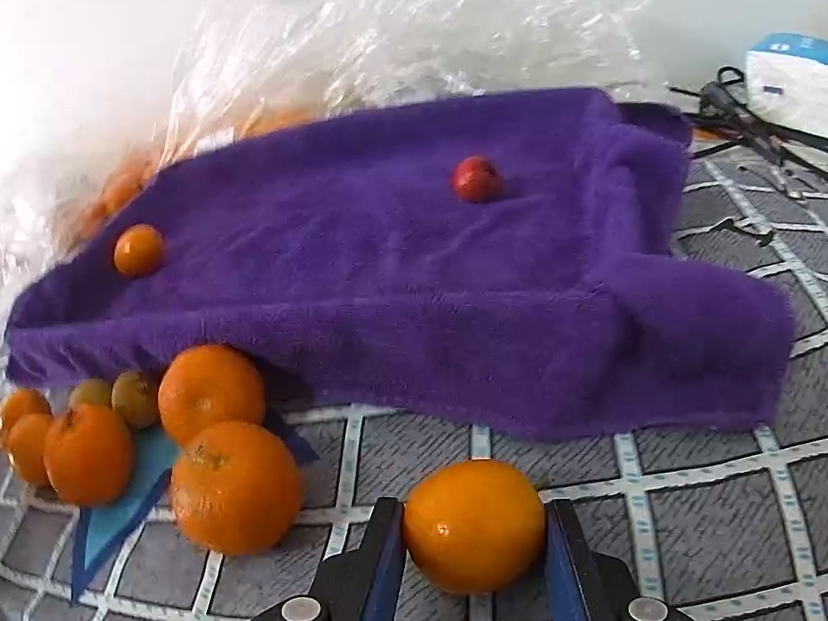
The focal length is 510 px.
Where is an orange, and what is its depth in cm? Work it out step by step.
Position in the image: (474, 526)
Edge pixels: (411, 556), (539, 497)
Apparent size = √((539 - 411)² + (556 - 497)²) = 141 px
Real size ≈ 3.1 cm
Depth = focal length × real size / apparent size = 510 × 3.1 / 141 = 11.2 cm
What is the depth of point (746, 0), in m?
0.329
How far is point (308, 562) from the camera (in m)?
0.135
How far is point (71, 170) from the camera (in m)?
0.353
